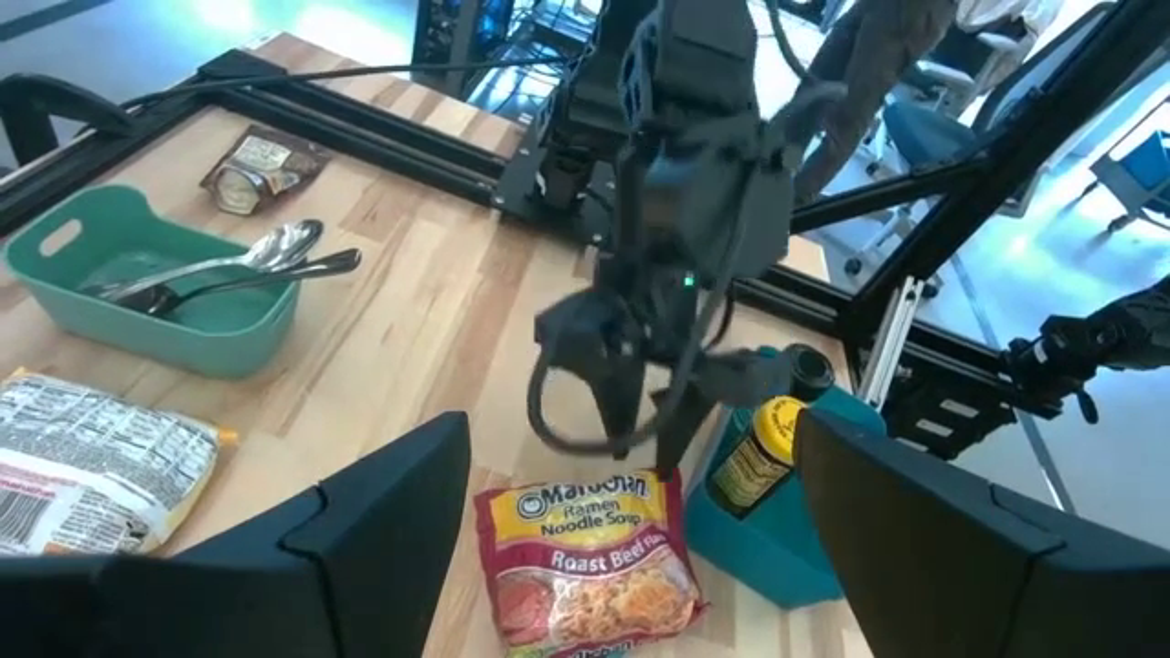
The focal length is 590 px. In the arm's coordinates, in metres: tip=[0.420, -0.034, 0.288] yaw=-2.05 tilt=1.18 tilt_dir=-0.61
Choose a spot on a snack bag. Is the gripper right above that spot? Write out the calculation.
Snack bag: pixel (582, 549)
Spot straight below the gripper: below the picture
Error right in the picture ≈ 0.063 m
Error up in the picture ≈ 0.107 m
Picture right, in the arm's axes = (cos(yaw), sin(yaw)) = (cos(-2.05), sin(-2.05)) = (-0.461, -0.887)
Picture up, in the arm's axes = (-sin(yaw), cos(yaw)) = (0.887, -0.461)
Move = error right × picture right + error up × picture up = 0.063 × (-0.461, -0.887) + 0.107 × (0.887, -0.461) = (0.066, -0.105) m
Goal = tip + move = (0.420, -0.034) + (0.066, -0.105) = (0.486, -0.139) m
Distance to move = √(0.066² + (-0.105)²) = 0.124 m
Lined up (within 0.02 m)? 0.124 ≥ 0.02, so no
